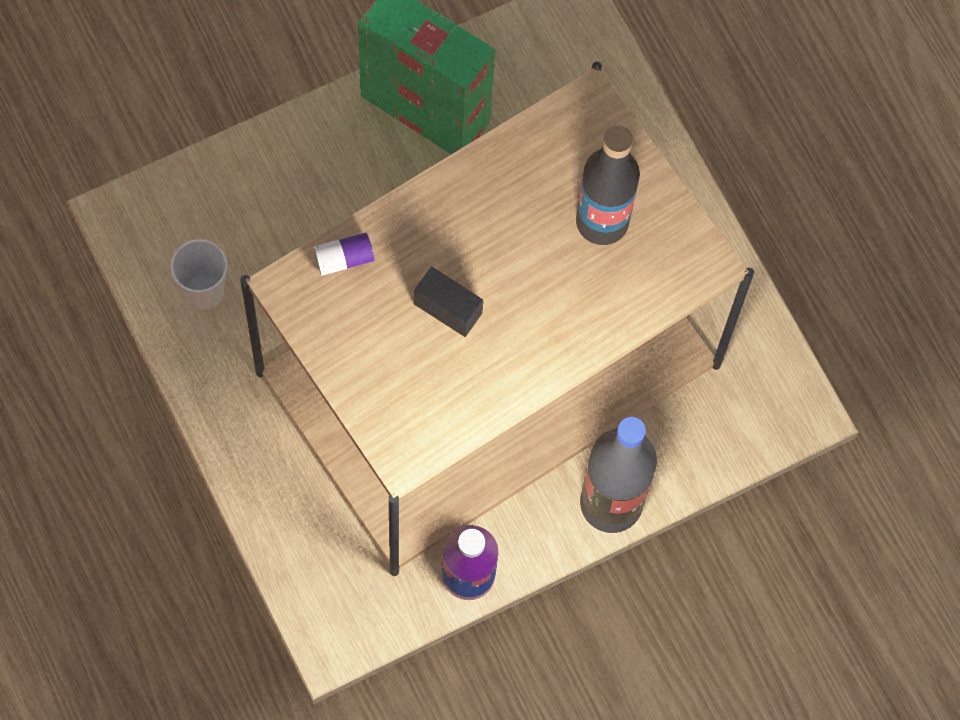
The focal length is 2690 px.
1. By how much does the camera's distance to pixel column 164, row 703 exceed its distance to the battery near column 343, row 253?
[A] 0.41m
[B] 0.20m
[C] 0.84m
[C] 0.84m
2. Depth to the box near column 448, row 301, please.
[A] 2.91m
[B] 2.03m
[A] 2.91m
3. What depth would a depth sensor at the camera report for pixel column 569, row 252?
[A] 2.98m
[B] 2.11m
[C] 1.50m
[A] 2.98m
4. Depth estimate for the cup near column 200, row 272, please.
[A] 3.30m
[B] 1.51m
[A] 3.30m
5. What's the camera's distance to pixel column 545, row 307?
[A] 0.69m
[B] 1.43m
[C] 6.11m
[D] 2.96m
[D] 2.96m
6. If I'm looking through this camera, how far away is pixel column 483, row 93?
[A] 3.26m
[B] 1.95m
[C] 5.44m
[A] 3.26m
7. For this image, determine the depth of pixel column 369, row 94.
[A] 1.44m
[B] 2.20m
[C] 3.37m
[C] 3.37m
